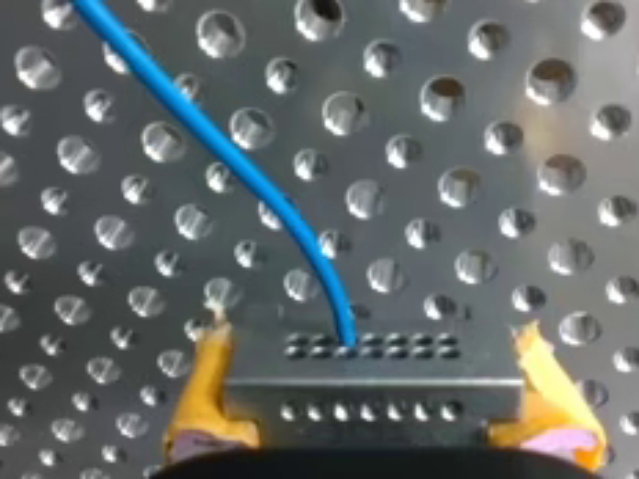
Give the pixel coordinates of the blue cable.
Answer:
(172,97)

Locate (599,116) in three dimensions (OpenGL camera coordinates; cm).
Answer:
(5.4, 2.3, -15.7)

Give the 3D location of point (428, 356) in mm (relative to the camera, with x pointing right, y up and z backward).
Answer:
(16, -17, -121)

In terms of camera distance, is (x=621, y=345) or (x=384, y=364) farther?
(x=621, y=345)

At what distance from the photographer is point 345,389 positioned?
0.372ft

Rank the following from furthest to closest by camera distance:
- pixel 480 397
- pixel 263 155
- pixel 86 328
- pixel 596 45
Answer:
pixel 86 328, pixel 263 155, pixel 596 45, pixel 480 397

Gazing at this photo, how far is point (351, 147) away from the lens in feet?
0.55

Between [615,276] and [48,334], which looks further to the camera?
[48,334]

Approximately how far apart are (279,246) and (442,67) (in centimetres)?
5.6

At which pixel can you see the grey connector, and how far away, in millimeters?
(370,373), 115 millimeters

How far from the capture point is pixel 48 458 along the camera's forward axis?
245 mm

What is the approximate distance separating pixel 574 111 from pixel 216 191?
0.08m

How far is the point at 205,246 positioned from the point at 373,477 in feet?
0.38

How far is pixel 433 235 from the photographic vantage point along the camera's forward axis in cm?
18.0

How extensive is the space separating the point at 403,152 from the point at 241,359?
67 mm

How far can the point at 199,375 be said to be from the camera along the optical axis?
4.91 inches

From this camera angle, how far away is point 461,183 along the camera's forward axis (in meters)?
0.17

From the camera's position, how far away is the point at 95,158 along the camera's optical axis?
0.18 m

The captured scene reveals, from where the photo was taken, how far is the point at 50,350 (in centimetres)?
21.8
